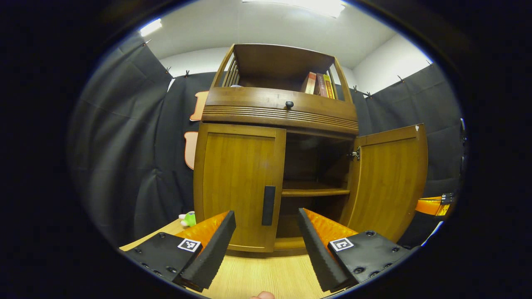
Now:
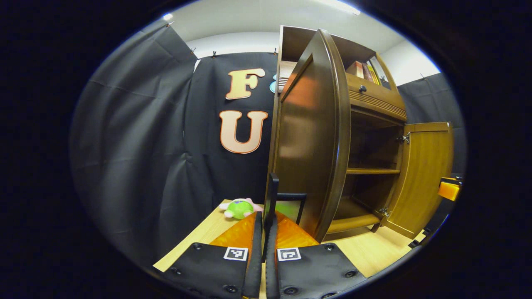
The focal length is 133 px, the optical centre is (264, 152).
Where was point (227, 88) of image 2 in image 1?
[193, 109]
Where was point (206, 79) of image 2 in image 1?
[176, 100]
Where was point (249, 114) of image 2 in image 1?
hidden
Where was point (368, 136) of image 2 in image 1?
[324, 152]
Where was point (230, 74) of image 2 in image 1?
[196, 95]
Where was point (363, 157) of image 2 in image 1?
[320, 175]
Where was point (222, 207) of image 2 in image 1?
[181, 217]
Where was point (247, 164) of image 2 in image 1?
hidden
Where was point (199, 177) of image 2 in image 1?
[168, 190]
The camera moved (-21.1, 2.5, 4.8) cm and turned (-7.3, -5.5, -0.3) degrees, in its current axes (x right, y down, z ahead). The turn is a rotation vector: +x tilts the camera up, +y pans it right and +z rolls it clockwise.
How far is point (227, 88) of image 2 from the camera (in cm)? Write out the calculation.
In image 1: (193, 109)
Lens distortion: too large to triangulate
Depth by eye ≈ 86.0 cm
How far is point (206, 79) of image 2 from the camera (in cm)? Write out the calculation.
In image 1: (176, 100)
Lens distortion: too large to triangulate
Depth by eye ≈ 83.6 cm
